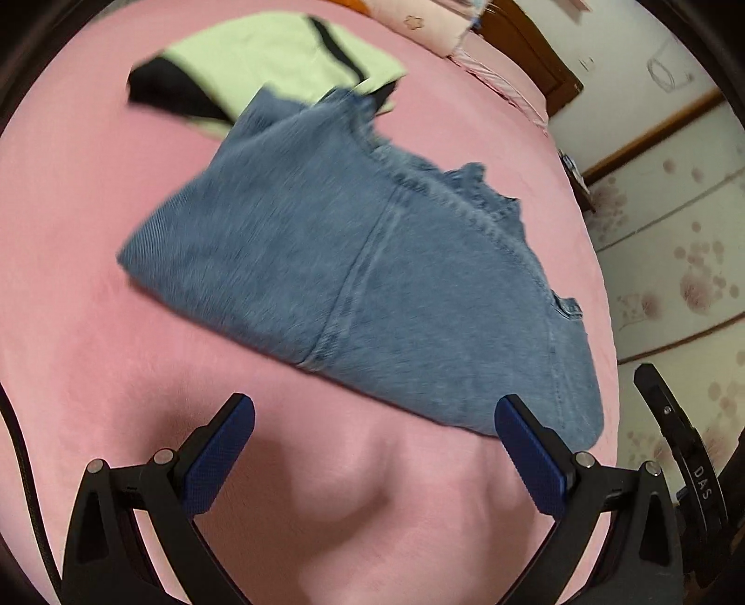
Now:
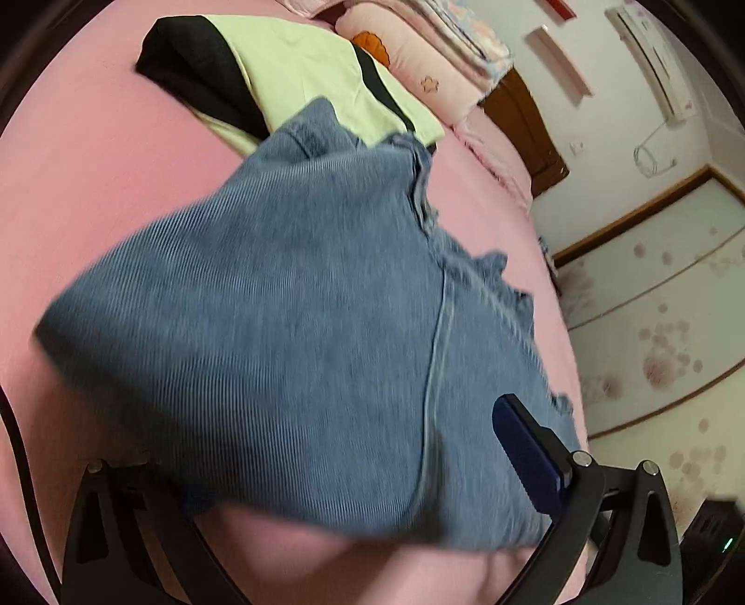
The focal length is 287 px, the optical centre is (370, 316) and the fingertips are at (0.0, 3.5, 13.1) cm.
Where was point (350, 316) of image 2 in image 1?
[293, 222]
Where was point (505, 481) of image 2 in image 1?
[463, 355]
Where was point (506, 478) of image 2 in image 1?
[466, 353]
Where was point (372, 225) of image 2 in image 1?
[315, 162]
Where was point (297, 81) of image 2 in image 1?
[252, 72]
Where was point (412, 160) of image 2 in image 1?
[343, 109]
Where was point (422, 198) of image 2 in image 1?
[368, 133]
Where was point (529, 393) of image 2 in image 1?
[509, 286]
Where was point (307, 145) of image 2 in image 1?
[260, 122]
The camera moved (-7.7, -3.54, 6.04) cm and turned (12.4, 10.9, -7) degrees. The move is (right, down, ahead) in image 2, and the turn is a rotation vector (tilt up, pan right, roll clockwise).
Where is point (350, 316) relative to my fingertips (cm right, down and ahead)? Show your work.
Same point in image 1: (293, 222)
Lens distortion: small
With the camera's turn undone = (293, 222) rotated by (-12.4, -10.9, 7) degrees = (245, 271)
Disparity in x = 245 - 350 = -105 px
Pixels from centre = 245 - 370 = -125 px
Depth = (focal length * move right - pixels from centre * move ahead) / disparity = (287 * (-7.7) - (-125) * 6.04) / (-105) = (-2209.9 - (-755)) / (-105) = -1454.9 / (-105) = 13.9 cm
Right of the camera = (x - centre x) * depth / focal length = (350 - 370) * 13.9 / 287 = -1.0 cm
Down from the camera = (y - centre y) * depth / focal length = (316 - 316) * 13.9 / 287 = 0.0 cm
Offset = (right, down, depth) - fingertips = (-1.0, 0.0, 13.9) - (0.0, 3.5, 13.1) = (-1.0, -3.5, 0.8) cm
Would closing now pinch that exact spot? no
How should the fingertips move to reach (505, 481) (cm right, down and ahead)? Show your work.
Same point in image 1: (463, 355)
Lens distortion: too large to triangulate
Estimated depth ~ 17.2 cm
Right of the camera ~ 10.1 cm
Down from the camera ~ 12.4 cm
Offset = (right, down, depth) - fingertips = (10.1, 12.4, 17.2) - (0.0, 3.5, 13.1) = (10.1, 8.9, 4.1) cm
Would closing now pinch that exact spot? no
